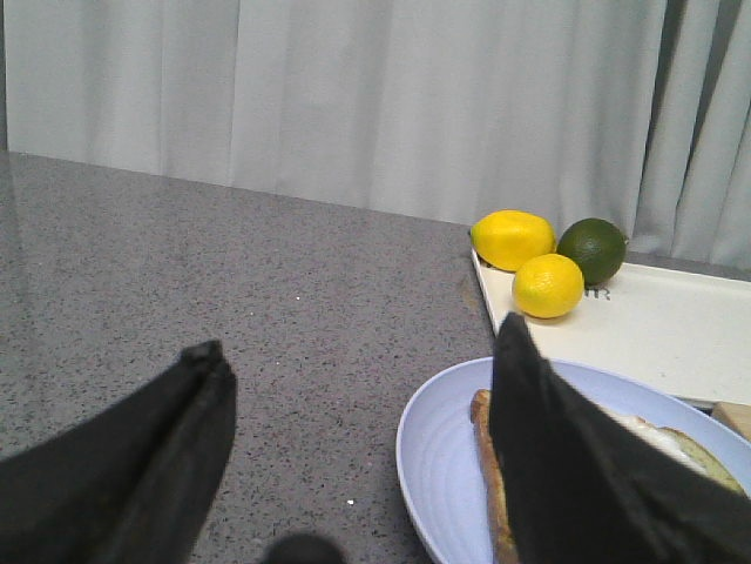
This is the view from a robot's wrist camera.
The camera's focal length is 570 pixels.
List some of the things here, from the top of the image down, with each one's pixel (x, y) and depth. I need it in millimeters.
1. yellow lemon: [507, 239]; 594 mm
2. yellow lemon: [547, 286]; 502 mm
3. white tray: [684, 335]; 532 mm
4. bread slice: [702, 461]; 333 mm
5. light blue plate: [444, 491]; 312 mm

